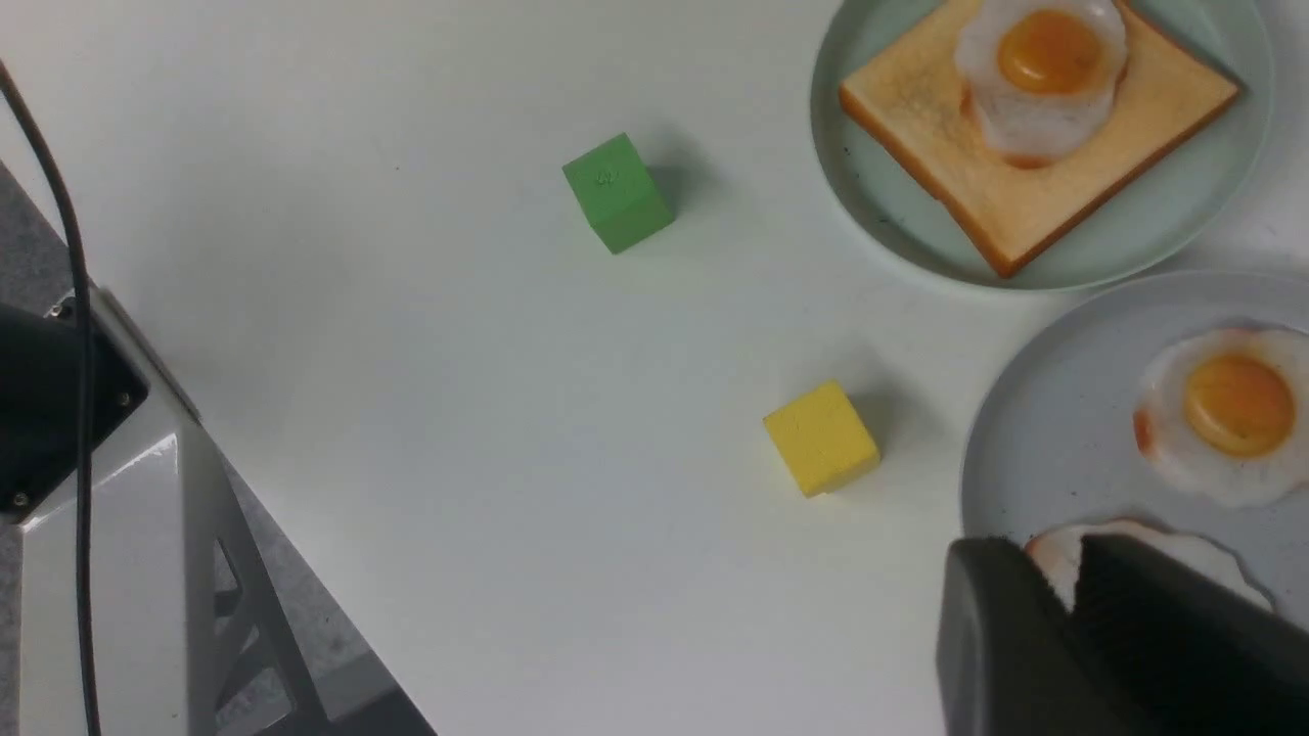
Q: Can you estimate how wide the green cube near (x=611, y=182) actually is?
A: 0.03 m.
Q: What's the depth to the green cube near (x=611, y=182)?
A: 0.43 m.
Q: What's the depth of the speckled grey plate near (x=1056, y=471) in this frame?
A: 0.38 m.
Q: Camera-to-mint-green plate near (x=1161, y=211) range?
A: 0.39 m.
